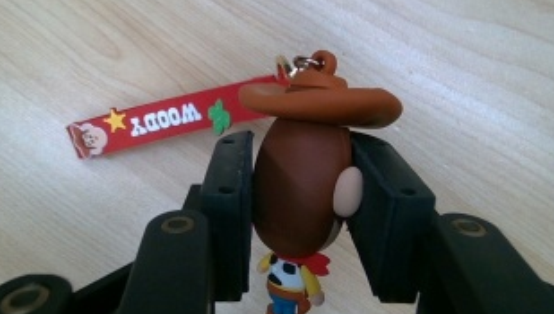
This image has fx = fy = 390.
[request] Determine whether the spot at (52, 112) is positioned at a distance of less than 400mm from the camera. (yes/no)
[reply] yes
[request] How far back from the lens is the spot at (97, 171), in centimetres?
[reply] 18.9
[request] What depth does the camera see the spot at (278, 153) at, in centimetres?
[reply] 9.1
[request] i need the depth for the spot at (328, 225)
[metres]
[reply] 0.091
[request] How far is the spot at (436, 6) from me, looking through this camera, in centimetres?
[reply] 18.8
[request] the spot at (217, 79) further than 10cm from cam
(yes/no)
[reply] yes
